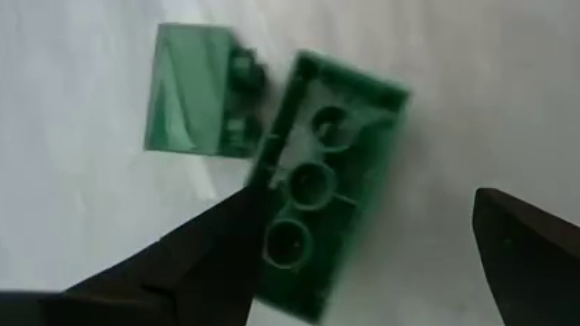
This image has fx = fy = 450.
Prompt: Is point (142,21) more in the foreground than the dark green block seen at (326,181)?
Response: Nope.

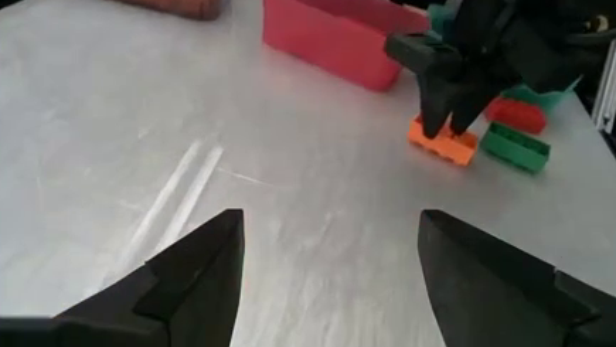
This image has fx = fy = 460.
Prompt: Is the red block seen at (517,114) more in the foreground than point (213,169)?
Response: Nope.

